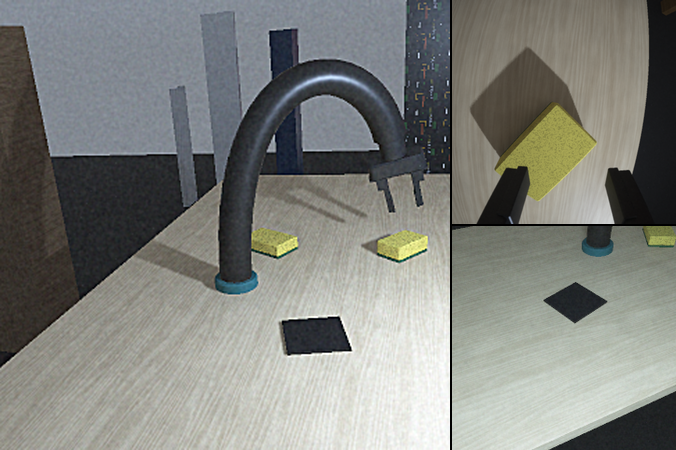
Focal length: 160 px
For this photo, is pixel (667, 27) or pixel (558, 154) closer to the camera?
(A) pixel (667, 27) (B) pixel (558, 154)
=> B
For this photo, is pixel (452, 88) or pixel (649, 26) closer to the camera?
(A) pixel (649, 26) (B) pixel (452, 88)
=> B
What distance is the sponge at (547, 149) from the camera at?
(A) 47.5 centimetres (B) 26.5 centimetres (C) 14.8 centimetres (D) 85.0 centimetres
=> C
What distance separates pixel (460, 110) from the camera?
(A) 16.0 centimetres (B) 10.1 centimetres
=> A
